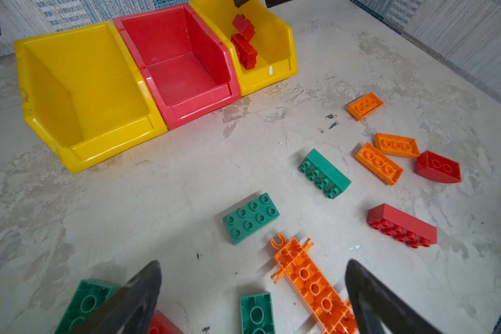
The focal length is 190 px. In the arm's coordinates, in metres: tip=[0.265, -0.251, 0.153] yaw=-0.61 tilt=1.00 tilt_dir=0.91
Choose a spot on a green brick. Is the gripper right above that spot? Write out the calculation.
Green brick: at (248, 218)
Where the gripper would land: (241, 275)
Offset right in the image ≈ 0.007 m
Offset up in the image ≈ 0.055 m
Image right, in the arm's axes = (cos(yaw), sin(yaw)) = (cos(-0.61), sin(-0.61)) = (0.820, -0.573)
Image up, in the arm's axes = (-sin(yaw), cos(yaw)) = (0.573, 0.820)
Move = offset right * image right + offset up * image up = 0.007 * (0.820, -0.573) + 0.055 * (0.573, 0.820) = (0.037, 0.041) m
New position = tip + move = (0.265, -0.251) + (0.037, 0.041) = (0.302, -0.210) m
Length of the move = sqrt(0.037^2 + 0.041^2) = 0.055 m
Lined up (within 0.02 m)? 0.055 >= 0.02, so no
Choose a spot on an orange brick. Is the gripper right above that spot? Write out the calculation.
Orange brick: at (382, 166)
Where the gripper would land: (241, 275)
Offset right in the image ≈ 0.212 m
Offset up in the image ≈ 0.133 m
Image right, in the arm's axes = (cos(yaw), sin(yaw)) = (cos(-0.61), sin(-0.61)) = (0.820, -0.573)
Image up, in the arm's axes = (-sin(yaw), cos(yaw)) = (0.573, 0.820)
Move = offset right * image right + offset up * image up = 0.212 * (0.820, -0.573) + 0.133 * (0.573, 0.820) = (0.250, -0.012) m
New position = tip + move = (0.265, -0.251) + (0.250, -0.012) = (0.515, -0.263) m
Length of the move = sqrt(0.250^2 + (-0.012)^2) = 0.250 m
Lined up (within 0.02 m)? 0.250 >= 0.02, so no
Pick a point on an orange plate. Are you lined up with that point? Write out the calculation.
Orange plate: at (369, 103)
Where the gripper would land: (241, 275)
Offset right in the image ≈ 0.228 m
Offset up in the image ≈ 0.251 m
Image right, in the arm's axes = (cos(yaw), sin(yaw)) = (cos(-0.61), sin(-0.61)) = (0.820, -0.573)
Image up, in the arm's axes = (-sin(yaw), cos(yaw)) = (0.573, 0.820)
Move = offset right * image right + offset up * image up = 0.228 * (0.820, -0.573) + 0.251 * (0.573, 0.820) = (0.331, 0.075) m
New position = tip + move = (0.265, -0.251) + (0.331, 0.075) = (0.596, -0.176) m
Length of the move = sqrt(0.331^2 + 0.075^2) = 0.339 m
Lined up (within 0.02 m)? 0.339 >= 0.02, so no
